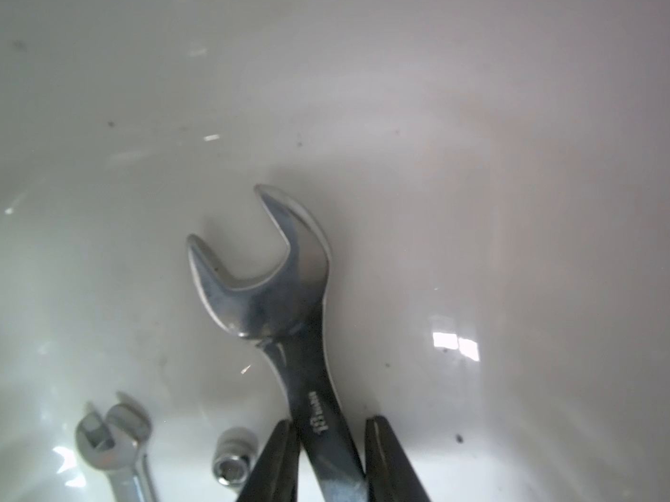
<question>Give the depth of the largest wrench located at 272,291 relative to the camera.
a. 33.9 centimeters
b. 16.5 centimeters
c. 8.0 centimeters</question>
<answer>c</answer>
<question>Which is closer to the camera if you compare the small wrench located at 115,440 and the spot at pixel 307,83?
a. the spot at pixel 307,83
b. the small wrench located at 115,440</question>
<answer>a</answer>
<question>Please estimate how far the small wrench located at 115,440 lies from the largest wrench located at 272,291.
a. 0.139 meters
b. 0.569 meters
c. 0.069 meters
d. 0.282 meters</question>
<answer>c</answer>
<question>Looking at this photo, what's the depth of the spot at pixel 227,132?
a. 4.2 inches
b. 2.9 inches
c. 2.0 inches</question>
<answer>b</answer>
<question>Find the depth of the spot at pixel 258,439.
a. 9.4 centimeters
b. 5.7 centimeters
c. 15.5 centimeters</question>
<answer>a</answer>
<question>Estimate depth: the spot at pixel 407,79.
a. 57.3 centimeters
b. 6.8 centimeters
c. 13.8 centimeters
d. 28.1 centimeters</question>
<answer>b</answer>
